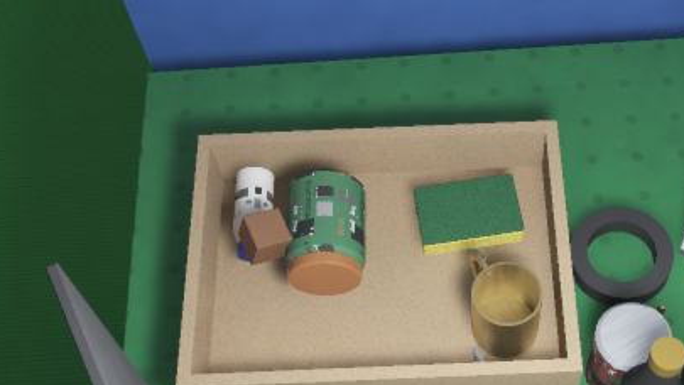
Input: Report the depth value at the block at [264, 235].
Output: 111.8 centimetres
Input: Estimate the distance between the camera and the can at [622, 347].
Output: 98.3 centimetres
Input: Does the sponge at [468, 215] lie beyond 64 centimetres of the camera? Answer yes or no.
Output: yes
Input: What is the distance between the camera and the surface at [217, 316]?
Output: 116.8 centimetres
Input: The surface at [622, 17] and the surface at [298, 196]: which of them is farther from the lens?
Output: the surface at [622, 17]
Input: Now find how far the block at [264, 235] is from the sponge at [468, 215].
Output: 22.7 centimetres
